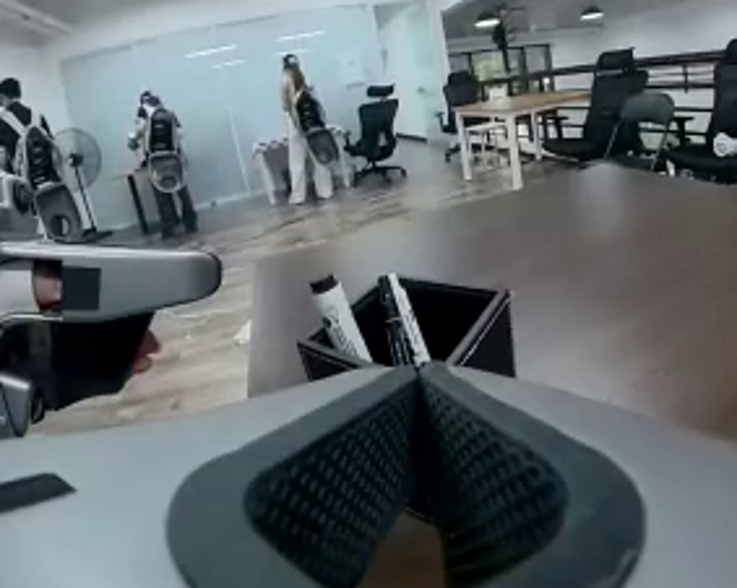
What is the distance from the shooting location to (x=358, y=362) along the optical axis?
0.197 m

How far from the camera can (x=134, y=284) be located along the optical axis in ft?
0.588

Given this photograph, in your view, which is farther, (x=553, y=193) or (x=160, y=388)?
(x=160, y=388)

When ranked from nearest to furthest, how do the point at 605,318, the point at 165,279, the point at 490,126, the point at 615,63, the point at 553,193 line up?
the point at 165,279 < the point at 605,318 < the point at 553,193 < the point at 615,63 < the point at 490,126

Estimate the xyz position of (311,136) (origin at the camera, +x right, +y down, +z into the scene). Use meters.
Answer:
(-0.611, -1.551, 3.750)

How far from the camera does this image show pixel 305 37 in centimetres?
415.1

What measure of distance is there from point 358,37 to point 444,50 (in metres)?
1.205

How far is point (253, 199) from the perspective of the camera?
478.3 cm

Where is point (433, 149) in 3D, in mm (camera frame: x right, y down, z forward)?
(935, -2075, 5398)

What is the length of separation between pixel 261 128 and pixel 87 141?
207.1 cm

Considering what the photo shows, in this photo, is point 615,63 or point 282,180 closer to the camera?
point 615,63

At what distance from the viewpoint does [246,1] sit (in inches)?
150.65

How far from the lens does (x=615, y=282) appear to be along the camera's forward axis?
392 mm

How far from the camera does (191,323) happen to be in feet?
7.196

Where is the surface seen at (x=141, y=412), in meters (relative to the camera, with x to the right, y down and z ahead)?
(-0.915, 0.517, 1.581)

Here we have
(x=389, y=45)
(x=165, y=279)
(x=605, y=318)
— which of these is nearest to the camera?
(x=165, y=279)

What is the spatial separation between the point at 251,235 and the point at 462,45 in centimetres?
435.3

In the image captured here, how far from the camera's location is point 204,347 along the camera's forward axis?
77.29 inches

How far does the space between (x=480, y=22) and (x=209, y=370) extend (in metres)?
5.868

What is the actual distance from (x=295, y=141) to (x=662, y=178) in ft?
12.274

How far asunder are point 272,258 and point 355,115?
450.8 cm

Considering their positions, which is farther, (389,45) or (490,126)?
(389,45)

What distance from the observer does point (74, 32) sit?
353.7 cm
